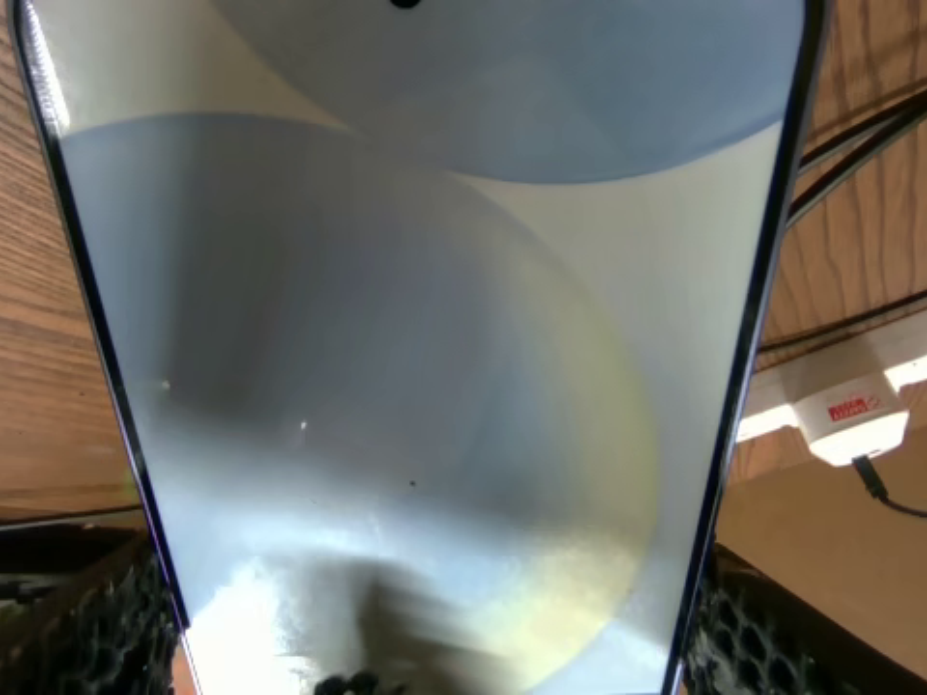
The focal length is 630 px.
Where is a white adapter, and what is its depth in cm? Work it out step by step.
Location: (829, 394)
Opposite edges: (851, 339), (892, 447)
Size in pixels = √((892 - 851)² + (447 - 339)²) = 116 px
Physical size ≈ 6.3 cm
Distance = focal length · physical size / size in pixels = 630 · 6.3 / 116 = 34.2 cm
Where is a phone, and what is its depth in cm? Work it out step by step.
Location: (425, 205)
Opposite edges: (99, 347), (754, 347)
Size in pixels = 754 - 99 = 655 px
Physical size ≈ 7.6 cm
Distance = focal length · physical size / size in pixels = 630 · 7.6 / 655 = 7.3 cm
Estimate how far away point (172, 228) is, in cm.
6.8
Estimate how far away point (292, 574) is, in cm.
8.7
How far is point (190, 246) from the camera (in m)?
0.069
